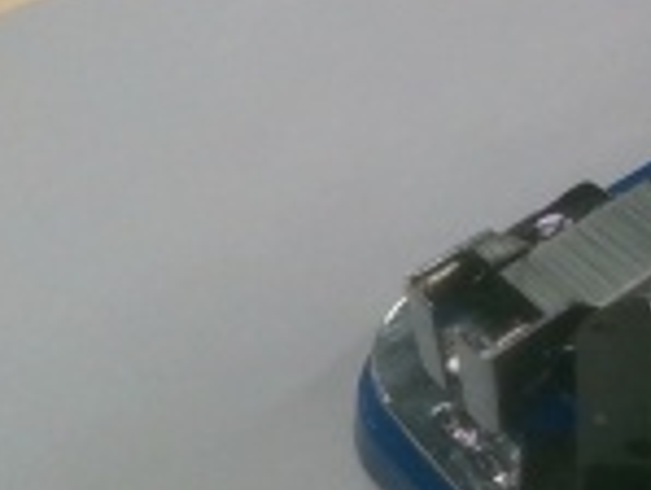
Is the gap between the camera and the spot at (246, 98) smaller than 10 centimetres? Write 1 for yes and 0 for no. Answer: 0
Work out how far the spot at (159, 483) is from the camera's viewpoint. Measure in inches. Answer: About 5.5 inches.
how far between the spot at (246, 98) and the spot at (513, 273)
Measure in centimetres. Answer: About 11.8 centimetres.
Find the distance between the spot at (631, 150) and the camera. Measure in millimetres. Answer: About 166 millimetres.
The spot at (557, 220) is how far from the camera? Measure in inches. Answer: About 4.1 inches.
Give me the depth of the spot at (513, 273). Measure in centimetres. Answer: About 9.1 centimetres.
